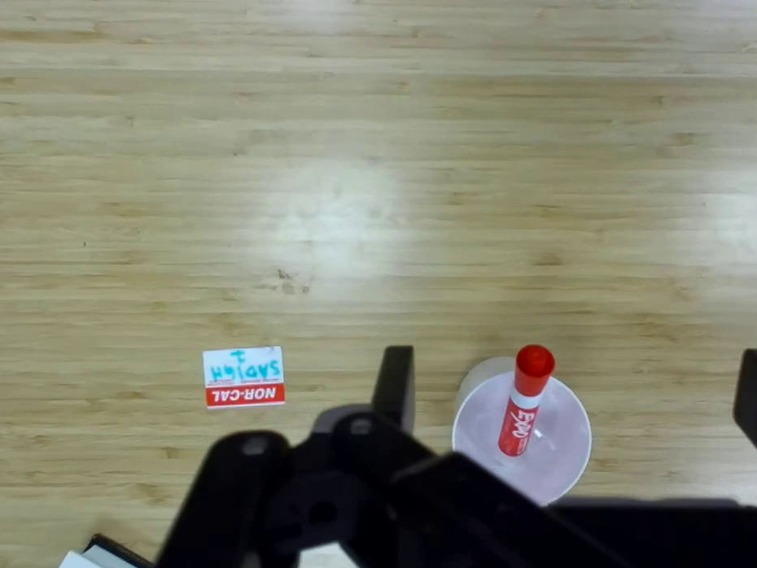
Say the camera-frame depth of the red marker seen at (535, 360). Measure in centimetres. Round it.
28 cm

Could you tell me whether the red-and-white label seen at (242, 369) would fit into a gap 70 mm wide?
yes

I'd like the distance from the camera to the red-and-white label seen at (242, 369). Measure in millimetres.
391 mm

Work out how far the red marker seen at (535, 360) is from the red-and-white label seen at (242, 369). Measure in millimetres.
213 mm

